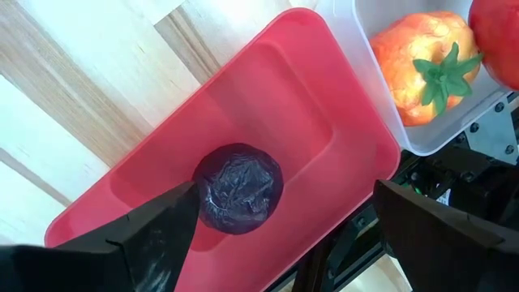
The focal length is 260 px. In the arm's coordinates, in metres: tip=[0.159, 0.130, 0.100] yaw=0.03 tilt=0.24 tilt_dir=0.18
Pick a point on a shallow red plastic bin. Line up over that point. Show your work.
Shallow red plastic bin: pixel (304, 101)
Spot straight below the gripper: (243, 128)
Error right in the image ≈ 0.051 m
Error up in the image ≈ 0.019 m
Image right, in the arm's axes = (cos(yaw), sin(yaw)) = (cos(0.03), sin(0.03)) = (1.000, 0.030)
Image up, in the arm's axes = (-sin(yaw), cos(yaw)) = (-0.030, 1.000)
Move = error right × image right + error up × image up = 0.051 × (1.000, 0.030) + 0.019 × (-0.030, 1.000) = (0.050, 0.021) m
New position = tip + move = (0.159, 0.130) + (0.050, 0.021) = (0.209, 0.151) m
Distance to move = √(0.050² + 0.021²) = 0.054 m
Already lined up (within 0.02 m)? 0.054 ≥ 0.02, so no
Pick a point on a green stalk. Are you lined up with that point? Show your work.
Green stalk: pixel (422, 69)
Spot straight below the gripper: (243, 128)
Error right in the image ≈ 0.102 m
Error up in the image ≈ 0.048 m
Image right, in the arm's axes = (cos(yaw), sin(yaw)) = (cos(0.03), sin(0.03)) = (1.000, 0.030)
Image up, in the arm's axes = (-sin(yaw), cos(yaw)) = (-0.030, 1.000)
Move = error right × image right + error up × image up = 0.102 × (1.000, 0.030) + 0.048 × (-0.030, 1.000) = (0.101, 0.051) m
New position = tip + move = (0.159, 0.130) + (0.101, 0.051) = (0.260, 0.181) m
Distance to move = √(0.101² + 0.051²) = 0.113 m
Lined up (within 0.02 m)? 0.113 ≥ 0.02, so no
